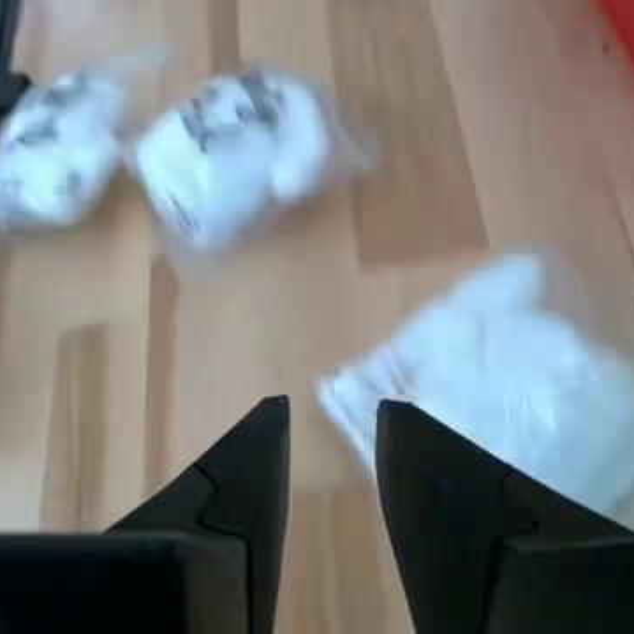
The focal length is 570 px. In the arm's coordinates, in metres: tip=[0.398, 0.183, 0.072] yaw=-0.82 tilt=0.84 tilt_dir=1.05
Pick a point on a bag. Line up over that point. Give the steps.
Bag: pixel (516, 381)
Where the gripper would land: (394, 482)
Error right in the picture ≈ 0.039 m
Error up in the picture ≈ 0.020 m
Picture right, in the arm's axes = (cos(yaw), sin(yaw)) = (cos(-0.82), sin(-0.82)) = (0.682, -0.731)
Picture up, in the arm's axes = (-sin(yaw), cos(yaw)) = (0.731, 0.682)
Move = error right * picture right + error up * picture up = 0.039 * (0.682, -0.731) + 0.020 * (0.731, 0.682) = (0.041, -0.015) m
New position = tip + move = (0.398, 0.183) + (0.041, -0.015) = (0.439, 0.168) m
Distance to move = sqrt(0.041^2 + (-0.015)^2) = 0.044 m
Lined up already (within 0.02 m)? 0.044 >= 0.02, so no
